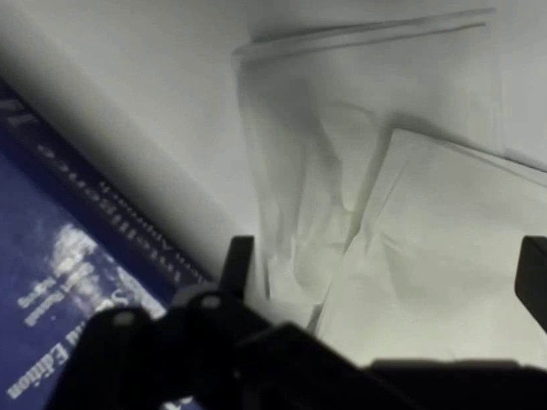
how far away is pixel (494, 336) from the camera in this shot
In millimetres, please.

221 mm

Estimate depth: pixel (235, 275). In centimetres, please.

13.1 cm

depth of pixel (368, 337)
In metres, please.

0.220 m

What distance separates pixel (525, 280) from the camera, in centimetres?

15.3 cm

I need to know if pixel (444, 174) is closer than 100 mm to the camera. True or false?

false

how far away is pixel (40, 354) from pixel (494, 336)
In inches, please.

7.5 in

